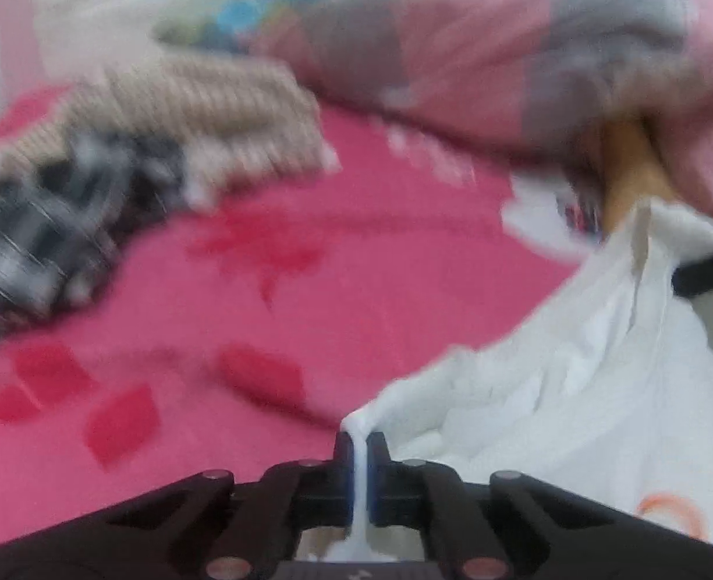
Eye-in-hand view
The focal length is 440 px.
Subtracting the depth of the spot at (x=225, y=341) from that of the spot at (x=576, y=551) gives -17.2 centimetres.
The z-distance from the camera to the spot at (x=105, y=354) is 22.0 centimetres.
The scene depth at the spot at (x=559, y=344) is 18.8 centimetres.
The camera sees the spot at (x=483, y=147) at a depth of 44.1 centimetres.
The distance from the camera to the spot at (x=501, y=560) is 5.7 centimetres.
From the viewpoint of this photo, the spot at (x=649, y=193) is 33.3 centimetres away.
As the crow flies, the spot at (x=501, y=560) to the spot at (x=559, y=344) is 15.1 centimetres.
